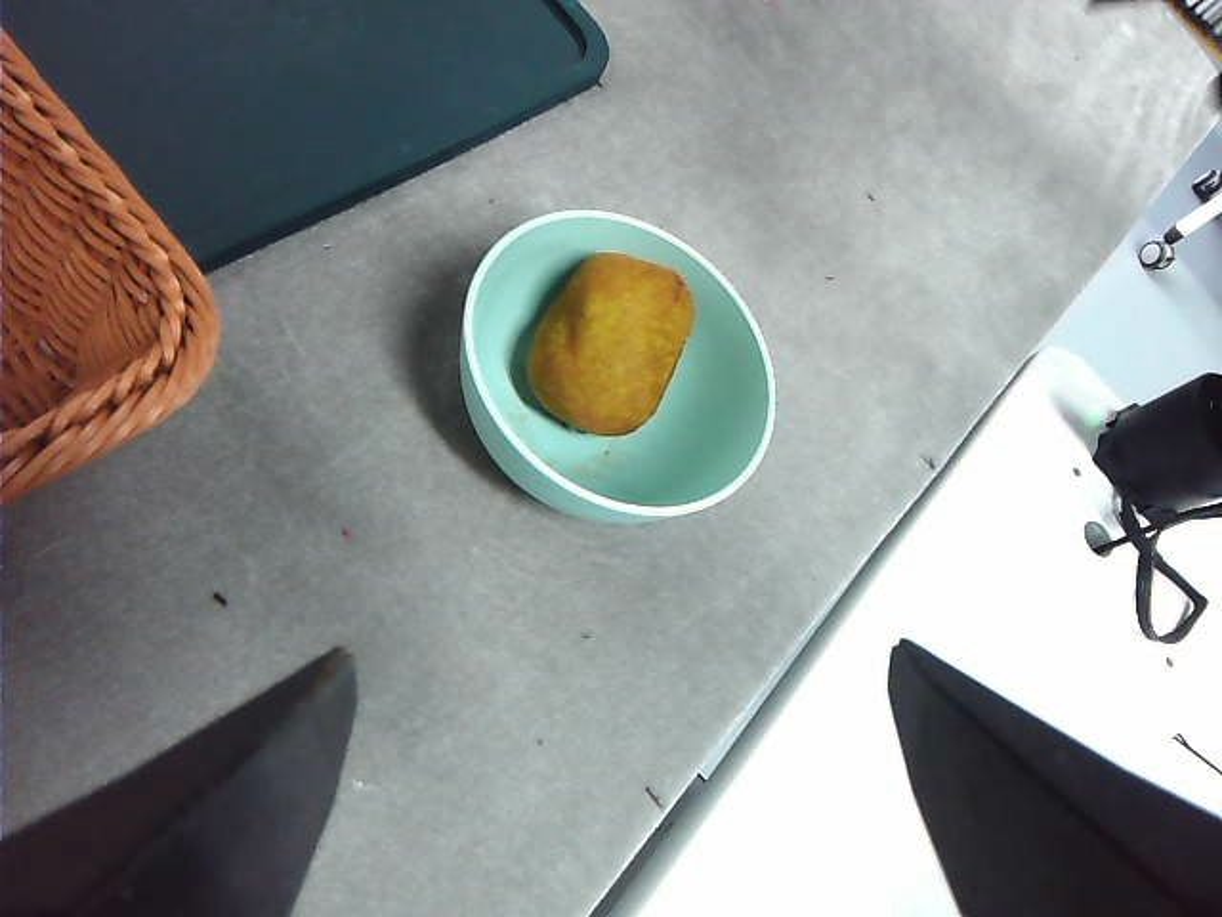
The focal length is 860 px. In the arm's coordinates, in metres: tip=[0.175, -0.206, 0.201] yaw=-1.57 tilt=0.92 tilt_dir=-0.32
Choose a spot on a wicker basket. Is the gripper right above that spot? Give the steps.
Wicker basket: at (107, 310)
Where the gripper would land: (413, 814)
Error right in the picture ≈ -0.109 m
Error up in the picture ≈ 0.124 m
Picture right, in the arm's axes = (cos(yaw), sin(yaw)) = (cos(-1.57), sin(-1.57)) = (0.001, -1.000)
Picture up, in the arm's axes = (-sin(yaw), cos(yaw)) = (1.000, 0.001)
Move = error right × picture right + error up × picture up = -0.109 × (0.001, -1.000) + 0.124 × (1.000, 0.001) = (0.124, 0.109) m
Goal = tip + move = (0.175, -0.206) + (0.124, 0.109) = (0.299, -0.097) m
Length of the move = √(0.124² + 0.109²) = 0.165 m
Lined up (within 0.02 m)? 0.165 ≥ 0.02, so no
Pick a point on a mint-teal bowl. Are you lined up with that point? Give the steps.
Mint-teal bowl: at (707, 438)
Where the gripper would land: (413, 814)
Error right in the picture ≈ 0.094 m
Error up in the picture ≈ 0.136 m
Picture right, in the arm's axes = (cos(yaw), sin(yaw)) = (cos(-1.57), sin(-1.57)) = (0.001, -1.000)
Picture up, in the arm's axes = (-sin(yaw), cos(yaw)) = (1.000, 0.001)
Move = error right × picture right + error up × picture up = 0.094 × (0.001, -1.000) + 0.136 × (1.000, 0.001) = (0.136, -0.094) m
Goal = tip + move = (0.175, -0.206) + (0.136, -0.094) = (0.311, -0.300) m
Length of the move = √(0.136² + (-0.094)²) = 0.165 m
Lined up (within 0.02 m)? 0.165 ≥ 0.02, so no
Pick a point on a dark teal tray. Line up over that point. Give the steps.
Dark teal tray: at (252, 115)
Where the gripper would land: (413, 814)
Error right in the picture ≈ -0.092 m
Error up in the picture ≈ 0.245 m
Picture right, in the arm's axes = (cos(yaw), sin(yaw)) = (cos(-1.57), sin(-1.57)) = (0.001, -1.000)
Picture up, in the arm's axes = (-sin(yaw), cos(yaw)) = (1.000, 0.001)
Move = error right × picture right + error up × picture up = -0.092 × (0.001, -1.000) + 0.245 × (1.000, 0.001) = (0.245, 0.092) m
Goal = tip + move = (0.175, -0.206) + (0.245, 0.092) = (0.420, -0.114) m
Length of the move = √(0.245² + 0.092²) = 0.262 m
Already lined up (within 0.02 m)? 0.262 ≥ 0.02, so no
